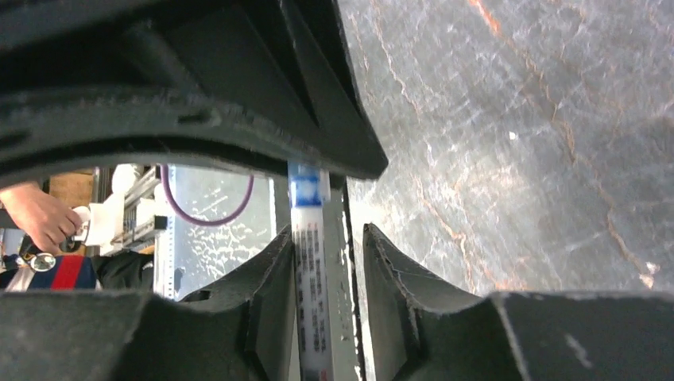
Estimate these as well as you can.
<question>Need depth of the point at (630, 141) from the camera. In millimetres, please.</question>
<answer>Estimated at 190 mm.</answer>
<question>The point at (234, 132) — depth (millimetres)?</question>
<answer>Maybe 88 mm.</answer>
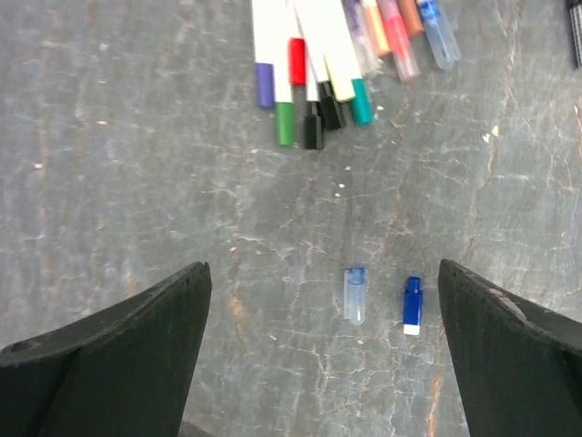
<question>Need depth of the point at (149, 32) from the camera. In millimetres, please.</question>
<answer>Estimated at 314 mm.</answer>
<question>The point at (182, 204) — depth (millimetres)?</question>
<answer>Maybe 329 mm.</answer>
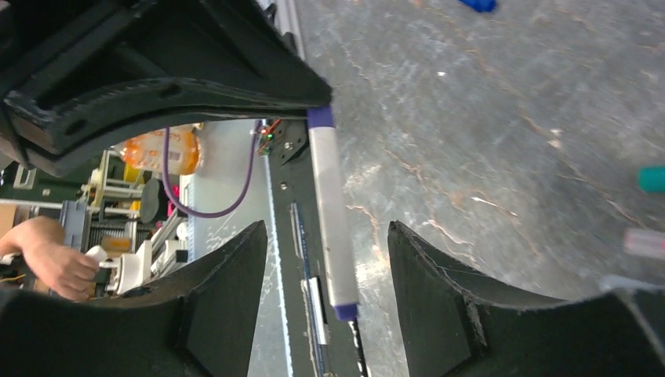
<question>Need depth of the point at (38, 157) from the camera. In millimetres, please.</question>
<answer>Estimated at 116 mm.</answer>
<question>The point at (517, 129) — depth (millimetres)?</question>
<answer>Maybe 225 mm.</answer>
